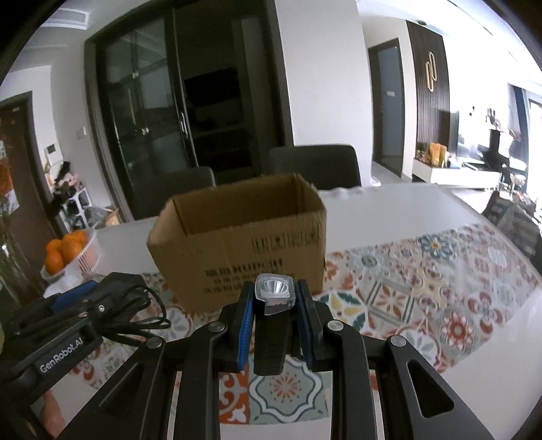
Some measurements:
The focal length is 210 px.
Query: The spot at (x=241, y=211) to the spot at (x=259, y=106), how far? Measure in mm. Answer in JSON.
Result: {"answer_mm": 1333}
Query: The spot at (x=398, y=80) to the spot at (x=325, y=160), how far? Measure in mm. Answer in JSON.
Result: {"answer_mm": 3115}
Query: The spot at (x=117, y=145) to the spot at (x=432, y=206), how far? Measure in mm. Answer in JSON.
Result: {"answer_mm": 2053}
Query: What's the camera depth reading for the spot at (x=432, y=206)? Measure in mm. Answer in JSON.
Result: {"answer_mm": 499}
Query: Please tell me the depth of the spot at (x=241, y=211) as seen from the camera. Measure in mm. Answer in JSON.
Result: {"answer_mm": 379}
